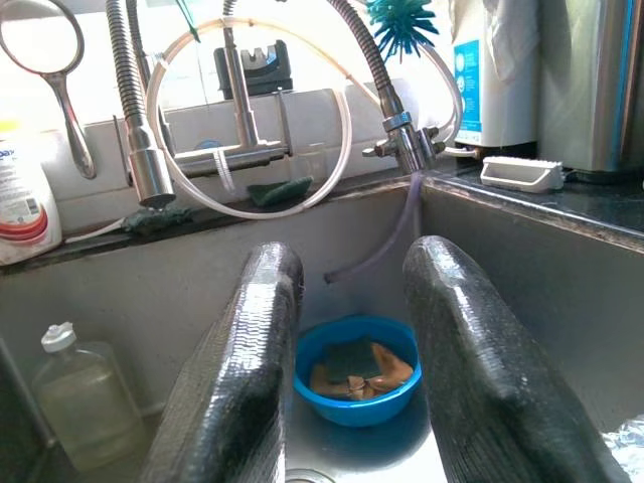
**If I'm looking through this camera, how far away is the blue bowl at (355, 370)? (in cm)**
Looks like 46.4cm.

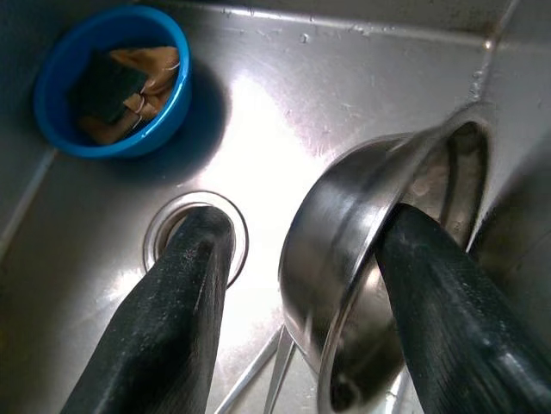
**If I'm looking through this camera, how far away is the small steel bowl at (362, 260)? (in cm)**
Looks like 8.6cm.

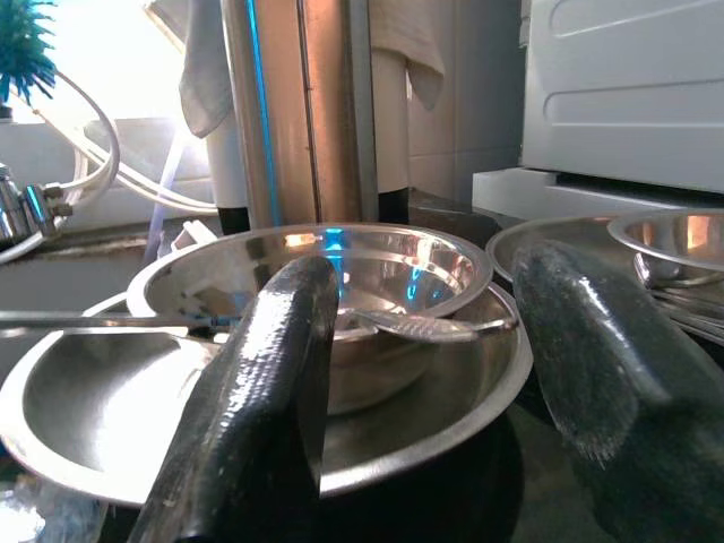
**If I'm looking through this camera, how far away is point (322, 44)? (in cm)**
Looks like 30.1cm.

